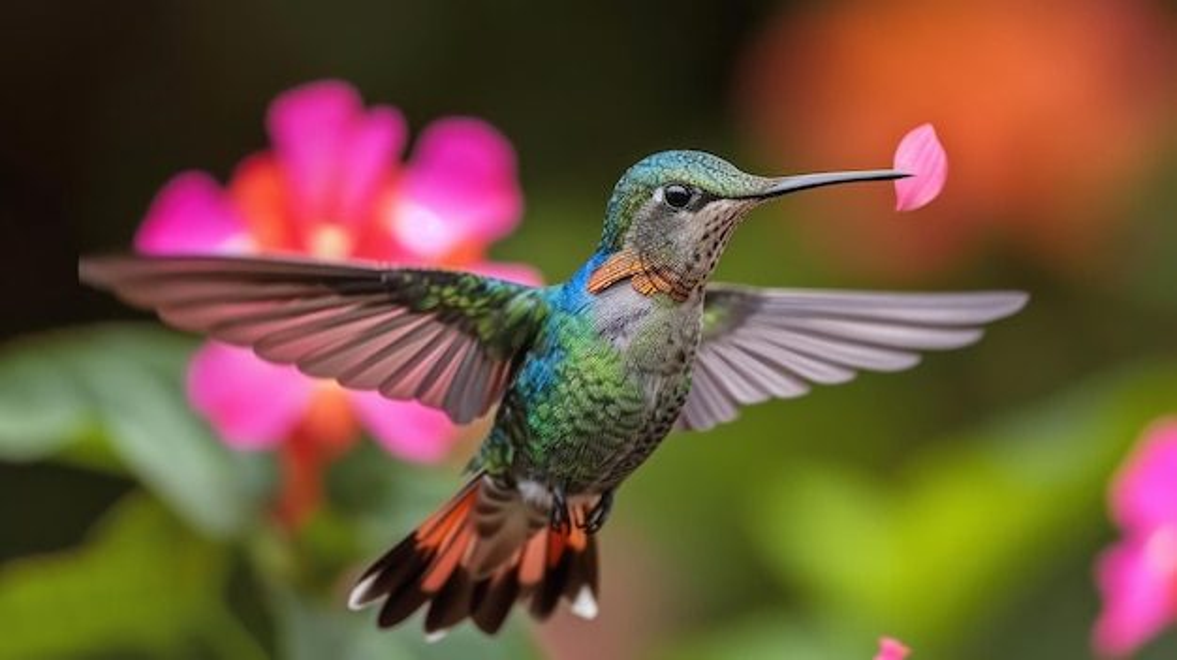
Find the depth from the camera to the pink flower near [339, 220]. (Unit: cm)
Approx. 39.4cm.
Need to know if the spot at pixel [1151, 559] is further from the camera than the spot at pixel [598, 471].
Yes.
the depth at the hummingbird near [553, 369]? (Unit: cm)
Approx. 28.3cm.
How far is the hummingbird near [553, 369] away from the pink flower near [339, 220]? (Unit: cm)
Approx. 11.7cm.
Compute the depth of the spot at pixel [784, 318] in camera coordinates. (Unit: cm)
Approx. 31.5cm.
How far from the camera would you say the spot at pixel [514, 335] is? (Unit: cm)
Approx. 29.5cm.
